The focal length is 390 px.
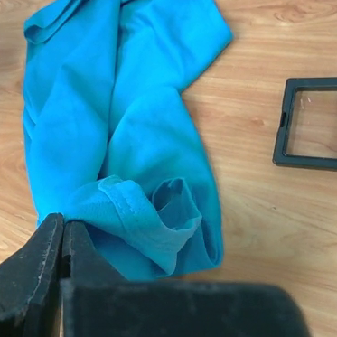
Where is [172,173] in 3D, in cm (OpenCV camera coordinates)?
(0.2, 0.5, 32.7)

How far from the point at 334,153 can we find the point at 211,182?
8.9 cm

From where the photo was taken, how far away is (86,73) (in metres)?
0.378

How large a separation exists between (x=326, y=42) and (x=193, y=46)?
0.342ft

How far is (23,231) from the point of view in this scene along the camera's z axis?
394mm

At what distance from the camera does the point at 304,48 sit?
34.4 centimetres

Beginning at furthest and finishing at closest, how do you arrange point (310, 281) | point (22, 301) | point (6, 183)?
1. point (6, 183)
2. point (310, 281)
3. point (22, 301)

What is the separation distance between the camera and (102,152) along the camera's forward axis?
332 mm

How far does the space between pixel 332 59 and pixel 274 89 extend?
1.74 inches

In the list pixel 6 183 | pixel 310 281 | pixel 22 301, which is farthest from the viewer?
pixel 6 183

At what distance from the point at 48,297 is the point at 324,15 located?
13.37 inches

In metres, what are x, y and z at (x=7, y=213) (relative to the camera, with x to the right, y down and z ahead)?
(-0.180, 0.051, 0.409)

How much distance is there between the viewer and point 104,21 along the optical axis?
39.7cm

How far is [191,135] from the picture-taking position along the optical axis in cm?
34.4

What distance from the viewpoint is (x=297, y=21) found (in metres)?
0.352

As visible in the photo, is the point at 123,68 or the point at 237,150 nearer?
the point at 237,150

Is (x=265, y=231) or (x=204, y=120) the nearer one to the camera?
(x=265, y=231)

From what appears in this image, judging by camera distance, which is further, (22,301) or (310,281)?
(310,281)

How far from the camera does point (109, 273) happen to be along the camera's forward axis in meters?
0.088

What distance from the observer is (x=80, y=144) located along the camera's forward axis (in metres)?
0.325

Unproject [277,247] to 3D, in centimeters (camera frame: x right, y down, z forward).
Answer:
(7.7, 5.8, 30.7)

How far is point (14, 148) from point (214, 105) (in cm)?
23.2
